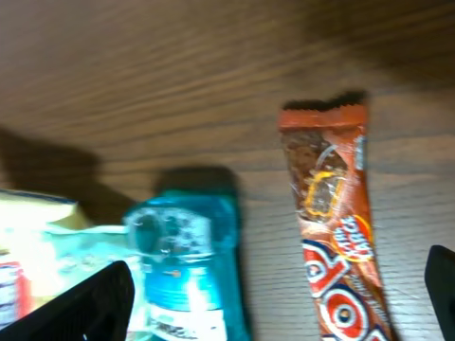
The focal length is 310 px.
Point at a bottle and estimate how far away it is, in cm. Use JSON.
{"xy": [182, 224], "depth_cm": 18.9}
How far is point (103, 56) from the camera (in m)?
0.229
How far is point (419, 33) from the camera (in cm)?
15.7
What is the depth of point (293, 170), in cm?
19.3
